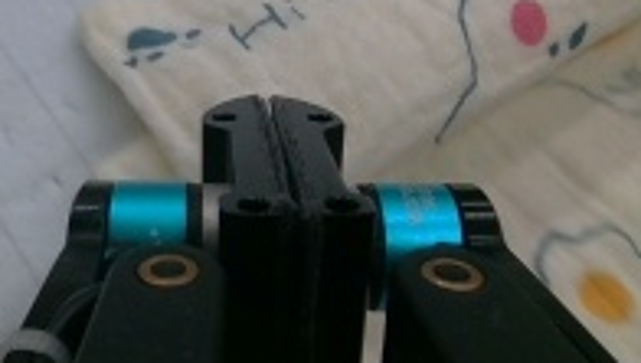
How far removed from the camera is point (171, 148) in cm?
12.6

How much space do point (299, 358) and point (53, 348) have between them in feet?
0.098

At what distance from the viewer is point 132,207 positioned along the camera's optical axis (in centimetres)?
8.4

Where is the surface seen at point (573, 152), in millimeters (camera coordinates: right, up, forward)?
(52, 7, 159)

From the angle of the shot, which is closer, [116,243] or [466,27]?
[116,243]

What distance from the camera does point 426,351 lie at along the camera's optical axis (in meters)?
0.069

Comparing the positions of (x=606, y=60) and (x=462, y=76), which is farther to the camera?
(x=606, y=60)

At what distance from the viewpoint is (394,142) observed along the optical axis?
13.6 centimetres

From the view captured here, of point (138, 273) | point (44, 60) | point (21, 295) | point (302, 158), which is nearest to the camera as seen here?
point (138, 273)

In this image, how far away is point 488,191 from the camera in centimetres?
14.8

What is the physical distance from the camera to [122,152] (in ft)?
0.427

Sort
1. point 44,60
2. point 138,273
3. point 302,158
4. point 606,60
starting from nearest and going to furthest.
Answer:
point 138,273, point 302,158, point 44,60, point 606,60

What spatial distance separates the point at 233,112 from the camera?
4.19 inches

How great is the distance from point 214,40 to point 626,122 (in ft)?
0.298

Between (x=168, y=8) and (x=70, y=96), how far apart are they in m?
0.031

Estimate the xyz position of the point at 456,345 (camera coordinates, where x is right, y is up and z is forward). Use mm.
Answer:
(11, -14, 66)

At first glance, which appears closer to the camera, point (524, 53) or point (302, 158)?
point (302, 158)

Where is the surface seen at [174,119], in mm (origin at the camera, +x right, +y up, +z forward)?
(-27, 12, 131)

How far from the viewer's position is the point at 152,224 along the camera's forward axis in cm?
8.3

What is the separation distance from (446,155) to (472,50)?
0.075 feet

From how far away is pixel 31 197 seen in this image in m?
0.130

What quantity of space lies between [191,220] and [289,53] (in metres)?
0.070
